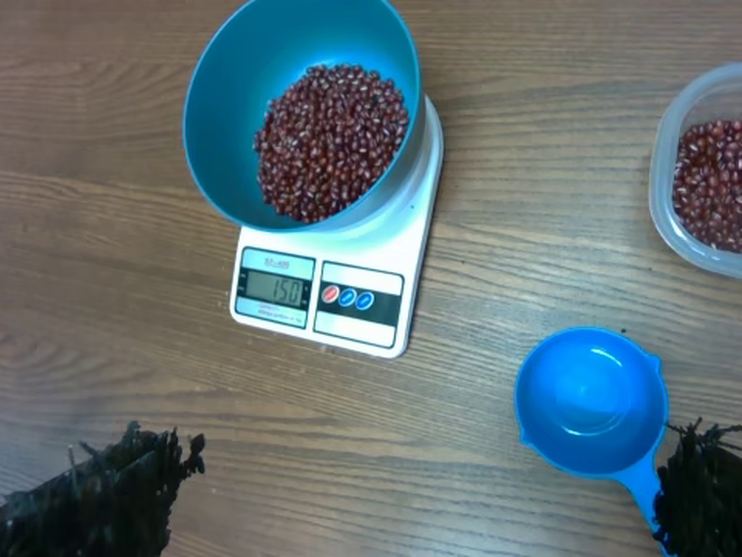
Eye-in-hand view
(1) Which vertical way does the arm shift, in its camera's picture, to aim straight at the blue bowl at x=280, y=37?
Options: up | down
Solution: up
(2) Gripper needs to go left or right to reach the scale at x=325, y=283?
Options: right | left
Solution: left
(3) Must the jaws be moved left so they line up with the blue bowl at x=280, y=37?
Options: No | Yes
Solution: Yes
(4) Tell me how far the end effector's fingertips are from the small blue scoop at x=592, y=404.
Options: 0.25 meters | 0.41 meters
Solution: 0.25 meters
